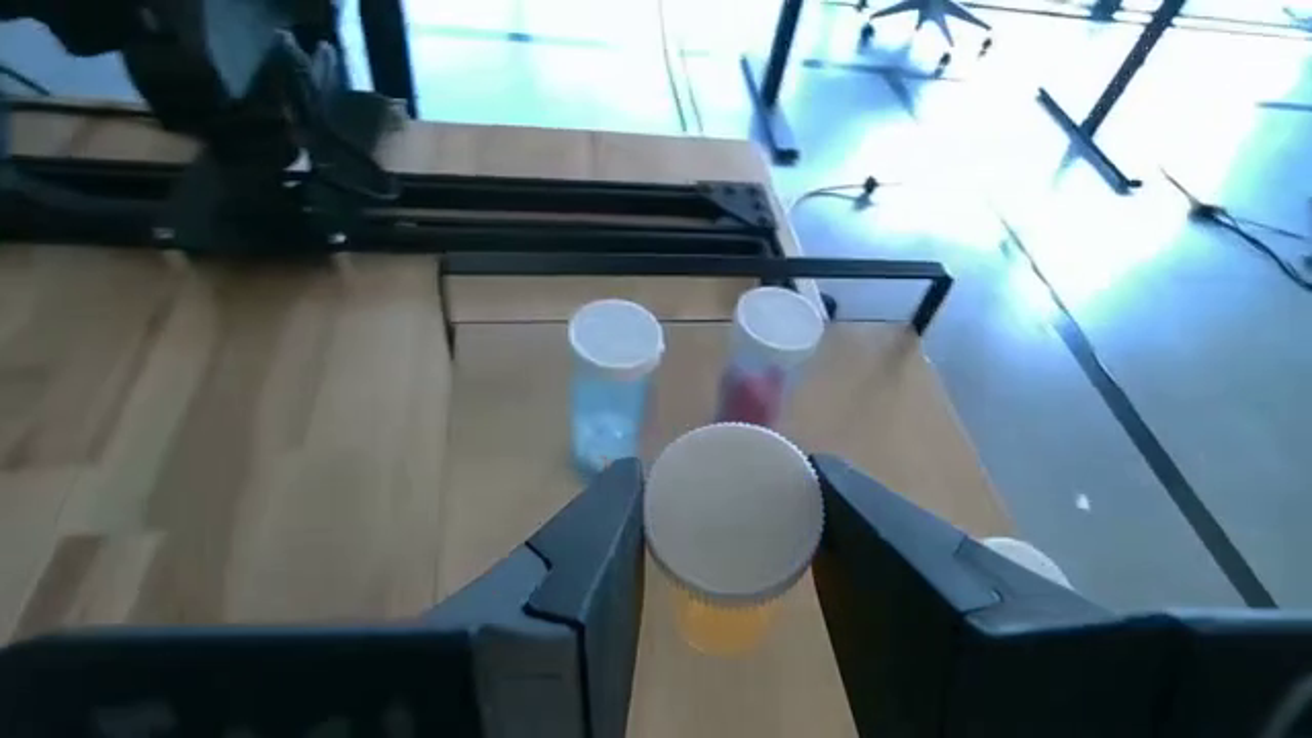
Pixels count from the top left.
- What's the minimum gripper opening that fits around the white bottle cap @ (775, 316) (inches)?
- 1.0 inches
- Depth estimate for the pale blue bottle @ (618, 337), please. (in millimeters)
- 182 millimeters
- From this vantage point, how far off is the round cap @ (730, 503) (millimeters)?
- 92 millimeters
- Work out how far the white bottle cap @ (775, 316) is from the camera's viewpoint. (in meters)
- 0.197 meters
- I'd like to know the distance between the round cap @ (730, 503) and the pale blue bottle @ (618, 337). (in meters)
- 0.097 meters
